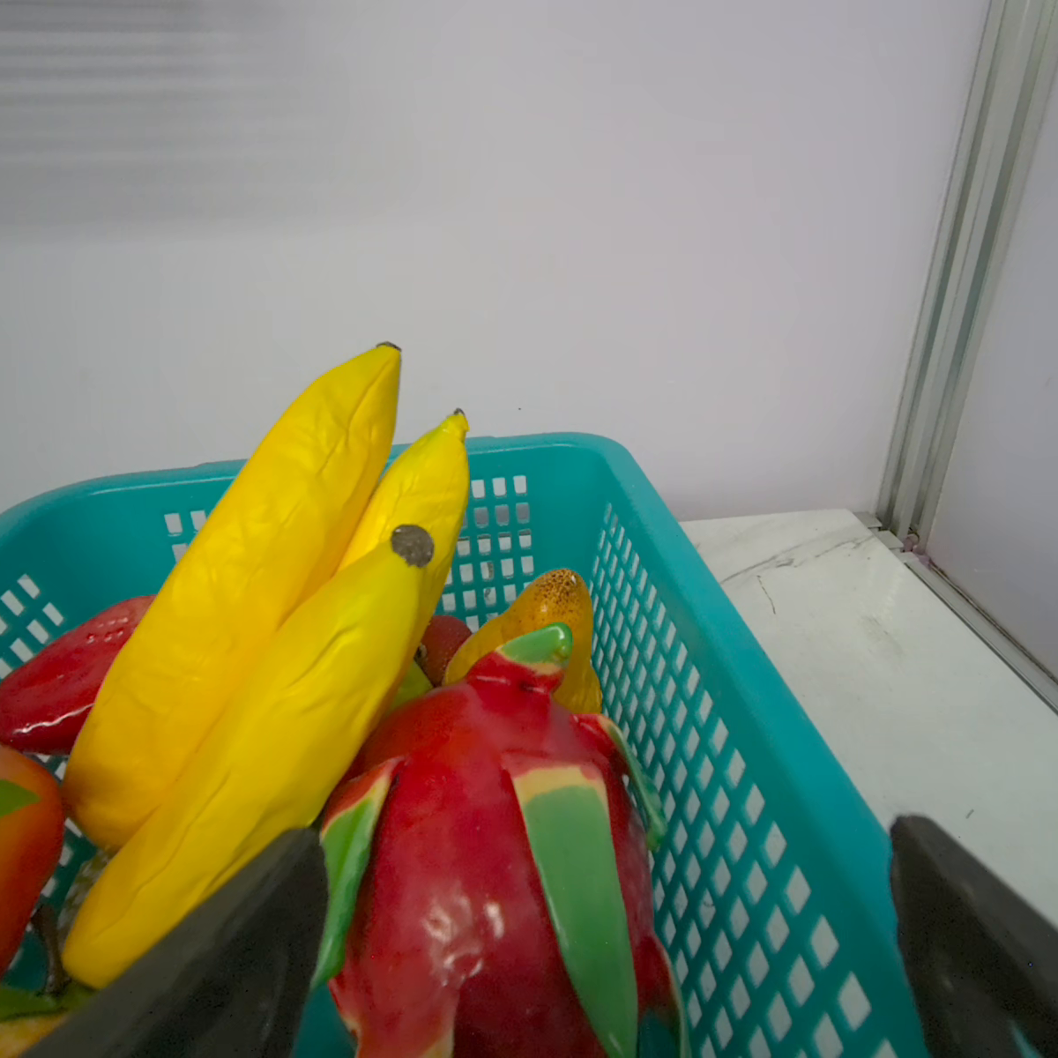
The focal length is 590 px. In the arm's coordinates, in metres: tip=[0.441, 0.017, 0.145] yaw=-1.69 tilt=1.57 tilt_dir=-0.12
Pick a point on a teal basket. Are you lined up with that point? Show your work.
Teal basket: pixel (772, 861)
Going straight down, the gripper lands at: (603, 1054)
Gap right in the image ≈ 0.042 m
Gap up in the image ≈ 0.032 m
Image right, in the arm's axes = (cos(yaw), sin(yaw)) = (cos(-1.69), sin(-1.69)) = (-0.119, -0.993)
Image up, in the arm's axes = (-sin(yaw), cos(yaw)) = (0.993, -0.119)
Move = gap right * image right + gap up * image up = 0.042 * (-0.119, -0.993) + 0.032 * (0.993, -0.119) = (0.027, -0.046) m
Goal = tip + move = (0.441, 0.017) + (0.027, -0.046) = (0.468, -0.029) m
Length of the move = sqrt(0.027^2 + (-0.046)^2) = 0.053 m
Lined up (within 0.02 m)? 0.053 >= 0.02, so no
